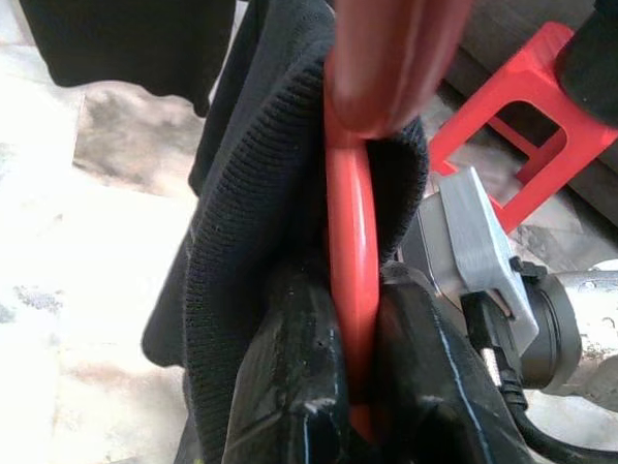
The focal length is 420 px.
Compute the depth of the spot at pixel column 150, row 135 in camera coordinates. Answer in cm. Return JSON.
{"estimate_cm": 102.5}
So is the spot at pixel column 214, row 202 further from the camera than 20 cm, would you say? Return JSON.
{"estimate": false}
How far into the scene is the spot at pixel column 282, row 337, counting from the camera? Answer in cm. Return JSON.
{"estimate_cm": 6.3}
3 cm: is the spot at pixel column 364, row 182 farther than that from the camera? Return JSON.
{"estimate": true}
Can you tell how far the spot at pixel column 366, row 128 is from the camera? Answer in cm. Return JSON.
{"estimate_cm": 6.2}
